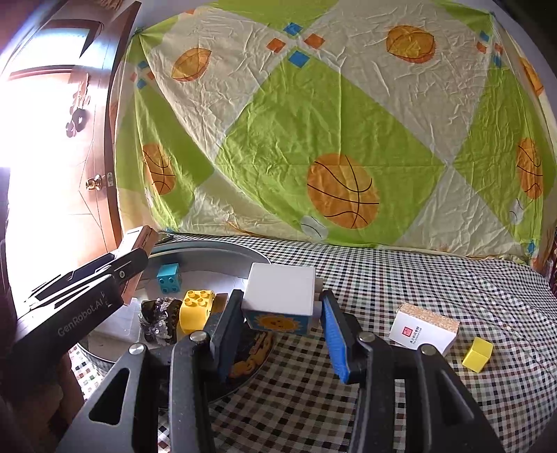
As for the white sun-printed block at 280,296 and the blue brick at 169,277, the farther away is the blue brick.
The Euclidean distance from the white sun-printed block at 280,296 to the spot at 263,197 measures 41.0cm.
Along the optical axis, the spot at 379,243 is offset behind the checked cloth at 400,278 by 11.6cm.
The spot at 235,204 sits 53.1cm from the camera.
The spot at 263,197 and the spot at 318,121 differ in depth, and the closer of them is the spot at 318,121.
The Euclidean distance from the spot at 186,103 to the blue brick at 169,277 measures 45.6cm.
